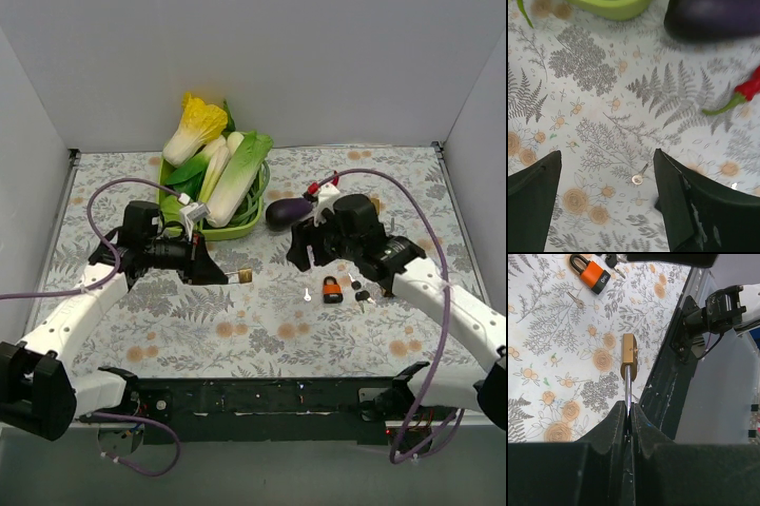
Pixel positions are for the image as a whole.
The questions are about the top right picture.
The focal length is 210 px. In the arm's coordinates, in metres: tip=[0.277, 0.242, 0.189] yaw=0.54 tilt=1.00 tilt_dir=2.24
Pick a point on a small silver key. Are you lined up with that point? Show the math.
Small silver key: at (637, 178)
Where the gripper would land, going straight down: (630, 154)
Gap right in the image ~ 0.010 m
Gap up in the image ~ -0.035 m
Image right, in the arm's axes = (cos(yaw), sin(yaw)) = (cos(0.54), sin(0.54)) = (0.858, 0.514)
Image up, in the arm's axes = (-sin(yaw), cos(yaw)) = (-0.514, 0.858)
Move = gap right * image right + gap up * image up = 0.010 * (0.858, 0.514) + (-0.035) * (-0.514, 0.858) = (0.027, -0.025) m
Target = tip + move = (0.277, 0.242) + (0.027, -0.025) = (0.304, 0.217) m
Distance to move = sqrt(0.027**2 + (-0.025)**2) = 0.037 m
Lined up (within 0.02 m)? 0.037 >= 0.02, so no
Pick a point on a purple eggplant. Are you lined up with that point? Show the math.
Purple eggplant: at (722, 17)
Where the gripper would land, going straight down: (630, 154)
Gap right in the image ~ 0.114 m
Gap up in the image ~ 0.155 m
Image right, in the arm's axes = (cos(yaw), sin(yaw)) = (cos(0.54), sin(0.54)) = (0.858, 0.514)
Image up, in the arm's axes = (-sin(yaw), cos(yaw)) = (-0.514, 0.858)
Move = gap right * image right + gap up * image up = 0.114 * (0.858, 0.514) + 0.155 * (-0.514, 0.858) = (0.018, 0.192) m
Target = tip + move = (0.277, 0.242) + (0.018, 0.192) = (0.295, 0.434) m
Distance to move = sqrt(0.018**2 + 0.192**2) = 0.193 m
Lined up (within 0.02 m)? 0.193 >= 0.02, so no
